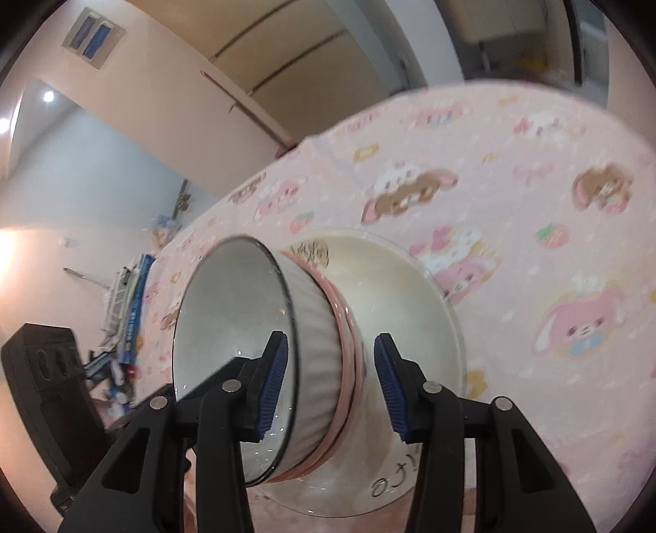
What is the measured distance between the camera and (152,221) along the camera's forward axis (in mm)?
2425

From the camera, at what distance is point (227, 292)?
0.470ft

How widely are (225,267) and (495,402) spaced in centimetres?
14.2

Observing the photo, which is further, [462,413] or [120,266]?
[120,266]

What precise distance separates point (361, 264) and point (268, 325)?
7.1 cm

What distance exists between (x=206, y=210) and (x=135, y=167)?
138.2 centimetres

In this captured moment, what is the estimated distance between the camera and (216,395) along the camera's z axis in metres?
0.072

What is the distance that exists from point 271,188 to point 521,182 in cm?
32.0

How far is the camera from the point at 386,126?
274 mm

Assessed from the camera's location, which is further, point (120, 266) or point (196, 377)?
point (120, 266)

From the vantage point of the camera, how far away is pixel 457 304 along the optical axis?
16.1 cm

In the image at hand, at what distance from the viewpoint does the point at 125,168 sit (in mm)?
2144

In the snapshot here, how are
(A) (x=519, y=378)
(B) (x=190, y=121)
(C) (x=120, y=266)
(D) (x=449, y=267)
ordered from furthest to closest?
(C) (x=120, y=266)
(B) (x=190, y=121)
(D) (x=449, y=267)
(A) (x=519, y=378)

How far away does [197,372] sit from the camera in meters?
0.139

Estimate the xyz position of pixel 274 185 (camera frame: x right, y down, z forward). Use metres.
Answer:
(-0.077, -0.129, 0.349)

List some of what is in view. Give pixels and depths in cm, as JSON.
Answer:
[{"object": "pink cartoon-print tablecloth", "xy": [533, 185], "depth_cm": 15.1}, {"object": "wide cream plate", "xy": [410, 295], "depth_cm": 13.9}]

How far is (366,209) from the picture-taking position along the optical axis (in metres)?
0.239

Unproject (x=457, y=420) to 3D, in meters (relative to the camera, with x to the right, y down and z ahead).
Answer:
(0.039, 0.043, 0.058)
